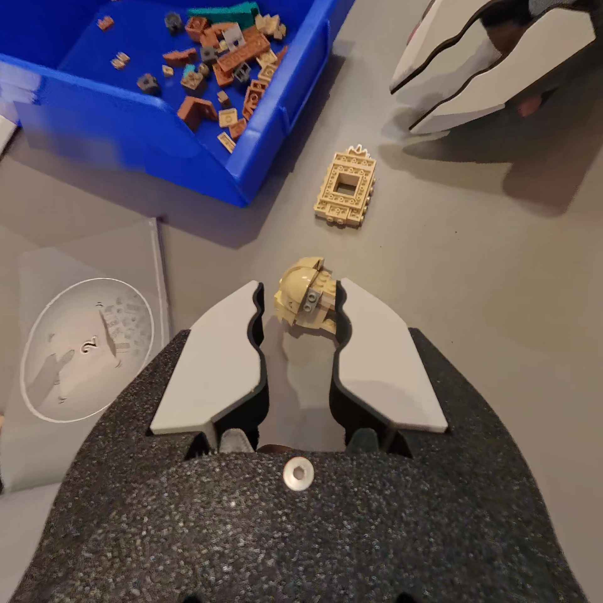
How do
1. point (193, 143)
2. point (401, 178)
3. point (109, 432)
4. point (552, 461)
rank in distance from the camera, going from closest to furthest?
point (109, 432) < point (193, 143) < point (552, 461) < point (401, 178)

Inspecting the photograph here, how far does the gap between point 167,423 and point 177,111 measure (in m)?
0.282

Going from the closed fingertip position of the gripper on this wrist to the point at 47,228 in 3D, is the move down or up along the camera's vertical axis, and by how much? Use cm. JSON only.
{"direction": "up", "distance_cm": 5.6}

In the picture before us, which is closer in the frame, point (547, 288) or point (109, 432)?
point (109, 432)

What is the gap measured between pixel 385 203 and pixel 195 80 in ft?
0.669

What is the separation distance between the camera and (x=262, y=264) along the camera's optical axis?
0.199 metres

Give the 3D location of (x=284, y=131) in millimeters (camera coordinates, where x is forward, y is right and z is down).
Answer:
(184, -12, -124)

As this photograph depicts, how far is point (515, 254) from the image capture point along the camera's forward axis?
0.585 feet

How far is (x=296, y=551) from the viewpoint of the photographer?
0.040 metres

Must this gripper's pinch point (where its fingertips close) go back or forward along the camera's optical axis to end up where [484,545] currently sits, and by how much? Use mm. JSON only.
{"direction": "back", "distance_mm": 103}

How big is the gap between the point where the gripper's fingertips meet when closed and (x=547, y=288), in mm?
170

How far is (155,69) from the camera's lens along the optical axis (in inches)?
9.83

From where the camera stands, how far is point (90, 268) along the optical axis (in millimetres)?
212

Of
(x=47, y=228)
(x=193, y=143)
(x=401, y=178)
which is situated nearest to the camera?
(x=193, y=143)

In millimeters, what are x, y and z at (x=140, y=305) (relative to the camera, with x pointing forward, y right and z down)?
(199, -127, 3)

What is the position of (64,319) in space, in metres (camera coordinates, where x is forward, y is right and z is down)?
(0.203, -0.191, 0.014)

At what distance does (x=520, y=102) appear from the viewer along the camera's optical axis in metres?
0.156

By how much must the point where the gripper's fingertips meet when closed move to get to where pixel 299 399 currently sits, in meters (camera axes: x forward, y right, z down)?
(0.032, -0.001, 0.078)

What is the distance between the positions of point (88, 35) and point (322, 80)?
264mm

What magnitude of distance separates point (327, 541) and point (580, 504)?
205 mm

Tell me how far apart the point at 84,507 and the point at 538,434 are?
0.221 metres

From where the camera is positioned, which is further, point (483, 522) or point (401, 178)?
point (401, 178)

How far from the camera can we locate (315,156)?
0.213 m

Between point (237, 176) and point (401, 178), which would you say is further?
point (401, 178)

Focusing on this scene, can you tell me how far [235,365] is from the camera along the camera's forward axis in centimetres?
7.8

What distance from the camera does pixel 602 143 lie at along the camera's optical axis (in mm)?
187

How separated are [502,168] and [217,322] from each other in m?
0.235
